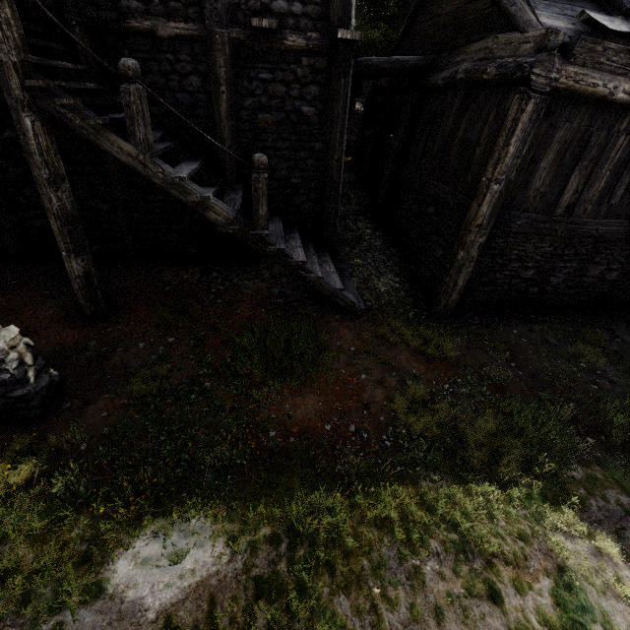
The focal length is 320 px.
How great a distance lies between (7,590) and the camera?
3.04m

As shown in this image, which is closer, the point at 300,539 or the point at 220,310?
the point at 300,539

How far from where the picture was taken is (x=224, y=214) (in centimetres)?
586

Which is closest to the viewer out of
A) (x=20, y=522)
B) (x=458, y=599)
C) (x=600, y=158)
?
(x=458, y=599)

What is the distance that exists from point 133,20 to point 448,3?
761 cm

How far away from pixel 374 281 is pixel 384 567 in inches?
251

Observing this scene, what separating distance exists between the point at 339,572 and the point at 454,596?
124cm

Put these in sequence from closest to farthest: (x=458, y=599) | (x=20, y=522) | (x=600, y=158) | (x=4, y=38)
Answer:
1. (x=458, y=599)
2. (x=20, y=522)
3. (x=4, y=38)
4. (x=600, y=158)

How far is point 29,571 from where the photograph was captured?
314cm

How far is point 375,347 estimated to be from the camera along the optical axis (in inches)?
267

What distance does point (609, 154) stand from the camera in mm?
6375

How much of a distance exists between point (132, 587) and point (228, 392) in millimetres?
2678

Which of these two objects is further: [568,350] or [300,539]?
[568,350]

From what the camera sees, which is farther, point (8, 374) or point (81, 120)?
point (81, 120)

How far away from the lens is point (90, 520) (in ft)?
12.0

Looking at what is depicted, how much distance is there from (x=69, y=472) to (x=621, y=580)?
672 centimetres

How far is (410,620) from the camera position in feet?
10.4

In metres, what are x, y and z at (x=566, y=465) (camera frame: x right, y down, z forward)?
(3.86, 2.30, 4.83)

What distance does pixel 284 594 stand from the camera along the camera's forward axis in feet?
10.6

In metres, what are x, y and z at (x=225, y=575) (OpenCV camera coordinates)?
(-0.93, 2.73, 3.30)

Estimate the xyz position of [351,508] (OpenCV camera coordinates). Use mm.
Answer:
(471, 2471, 4023)

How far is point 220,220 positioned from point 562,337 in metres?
8.29

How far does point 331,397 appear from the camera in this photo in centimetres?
559
